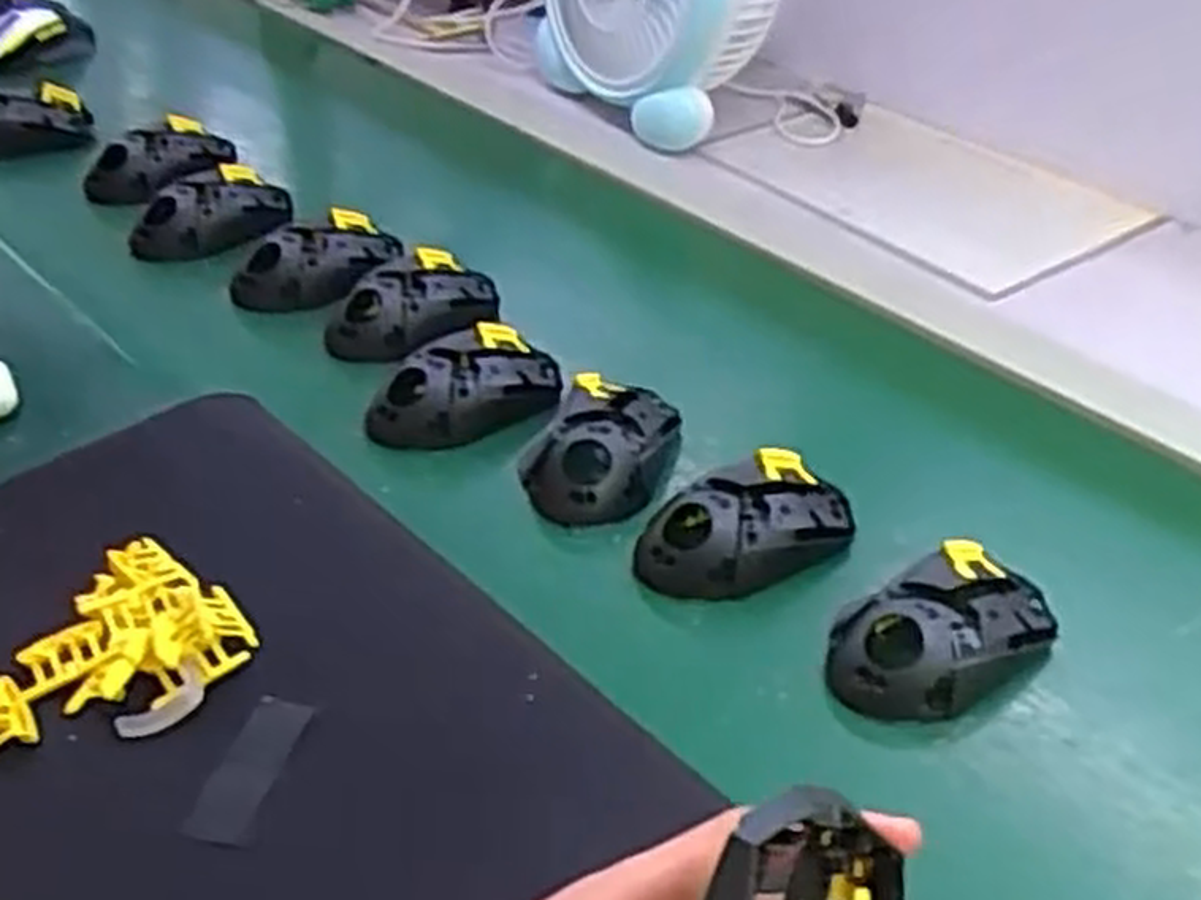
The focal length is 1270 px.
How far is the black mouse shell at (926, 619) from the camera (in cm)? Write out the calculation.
Edge pixels: (842, 704), (1025, 576)
Actual size ≈ 10.2 cm
Size in pixels = √((1025 - 842)² + (704 - 576)²) = 223 px
Depth = focal length · actual size / size in pixels = 1270 · 10.2 / 223 = 58.1 cm
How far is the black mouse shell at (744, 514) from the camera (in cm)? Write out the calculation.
Edge pixels: (636, 579), (834, 485)
Actual size ≈ 11.0 cm
Size in pixels = √((834 - 636)² + (579 - 485)²) = 219 px
Depth = focal length · actual size / size in pixels = 1270 · 11.0 / 219 = 63.8 cm
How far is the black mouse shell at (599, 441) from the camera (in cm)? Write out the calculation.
Edge pixels: (646, 388), (555, 523)
Actual size ≈ 8.8 cm
Size in pixels = √((646 - 555)² + (523 - 388)²) = 163 px
Depth = focal length · actual size / size in pixels = 1270 · 8.8 / 163 = 68.6 cm
